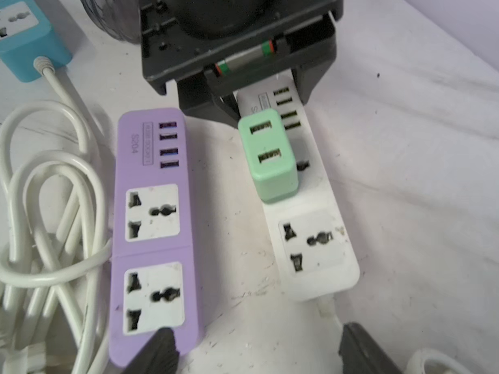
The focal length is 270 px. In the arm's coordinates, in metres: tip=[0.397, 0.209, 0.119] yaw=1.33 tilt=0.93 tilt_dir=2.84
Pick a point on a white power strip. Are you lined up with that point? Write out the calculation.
White power strip: pixel (310, 249)
Going straight down, the gripper lands at: (244, 337)
Error right in the picture ≈ 0.040 m
Error up in the picture ≈ 0.048 m
Picture right, in the arm's axes = (cos(yaw), sin(yaw)) = (cos(1.33), sin(1.33)) = (0.238, 0.971)
Picture up, in the arm's axes = (-sin(yaw), cos(yaw)) = (-0.971, 0.238)
Move = error right · picture right + error up · picture up = 0.040 · (0.238, 0.971) + 0.048 · (-0.971, 0.238) = (-0.037, 0.050) m
Target = tip + move = (0.397, 0.209) + (-0.037, 0.050) = (0.360, 0.259) m
Distance to move = √((-0.037)² + 0.050²) = 0.062 m
Lined up (within 0.02 m)? 0.062 ≥ 0.02, so no
